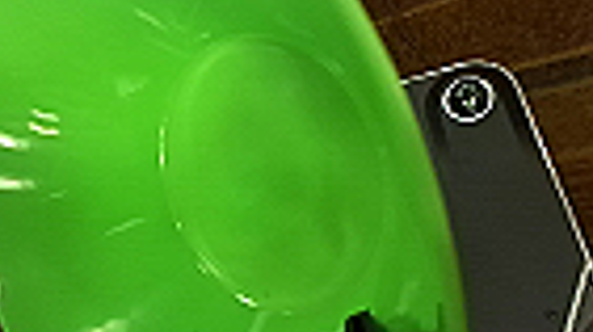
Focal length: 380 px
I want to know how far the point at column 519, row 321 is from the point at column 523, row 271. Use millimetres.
Somewhere around 48 mm.
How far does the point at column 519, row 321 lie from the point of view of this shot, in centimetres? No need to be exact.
It's about 36 cm away.
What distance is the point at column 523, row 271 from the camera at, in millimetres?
The depth is 364 mm.
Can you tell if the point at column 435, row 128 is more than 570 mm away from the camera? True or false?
false
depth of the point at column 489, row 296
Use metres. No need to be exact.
It's 0.37 m away.
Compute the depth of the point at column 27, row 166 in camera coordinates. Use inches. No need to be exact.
Looks like 7 in.
